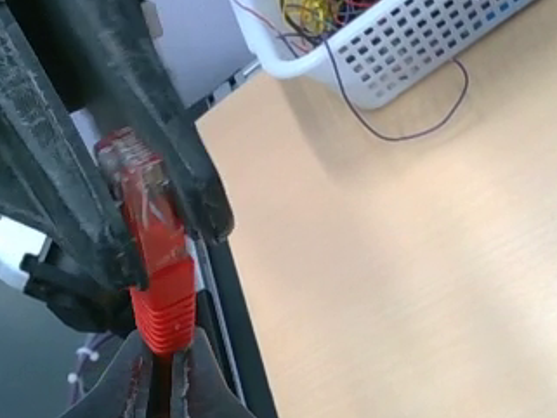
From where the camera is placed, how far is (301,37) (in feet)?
1.813

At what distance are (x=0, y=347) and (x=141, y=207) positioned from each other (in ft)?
2.273

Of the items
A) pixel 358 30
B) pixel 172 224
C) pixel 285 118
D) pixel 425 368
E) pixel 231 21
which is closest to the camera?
pixel 172 224

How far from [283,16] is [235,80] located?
0.598 ft

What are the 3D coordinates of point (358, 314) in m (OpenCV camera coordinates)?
(0.054, 0.073, 0.478)

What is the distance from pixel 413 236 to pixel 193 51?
0.366 meters

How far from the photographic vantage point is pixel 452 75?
0.541m

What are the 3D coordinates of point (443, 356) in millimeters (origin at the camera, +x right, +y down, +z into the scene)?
(100, 90, 428)

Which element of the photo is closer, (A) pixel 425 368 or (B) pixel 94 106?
(B) pixel 94 106

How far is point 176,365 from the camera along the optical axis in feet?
0.375

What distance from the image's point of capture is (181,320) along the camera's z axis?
121 mm

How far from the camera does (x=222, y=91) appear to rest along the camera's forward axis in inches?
29.44

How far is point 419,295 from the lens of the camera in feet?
1.507

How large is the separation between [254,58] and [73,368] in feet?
1.250

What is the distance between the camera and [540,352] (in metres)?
0.396

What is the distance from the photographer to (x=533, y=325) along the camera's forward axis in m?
0.407

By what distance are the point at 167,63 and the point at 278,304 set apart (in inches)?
13.33

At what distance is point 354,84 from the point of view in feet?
1.694

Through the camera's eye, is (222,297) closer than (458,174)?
No

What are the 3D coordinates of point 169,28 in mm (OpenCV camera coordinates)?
(-115, -187, 717)

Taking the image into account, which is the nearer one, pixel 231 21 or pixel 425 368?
pixel 425 368

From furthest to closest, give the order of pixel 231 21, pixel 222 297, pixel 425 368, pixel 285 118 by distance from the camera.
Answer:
pixel 231 21 → pixel 285 118 → pixel 222 297 → pixel 425 368

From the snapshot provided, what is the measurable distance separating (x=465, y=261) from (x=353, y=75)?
15.4 centimetres
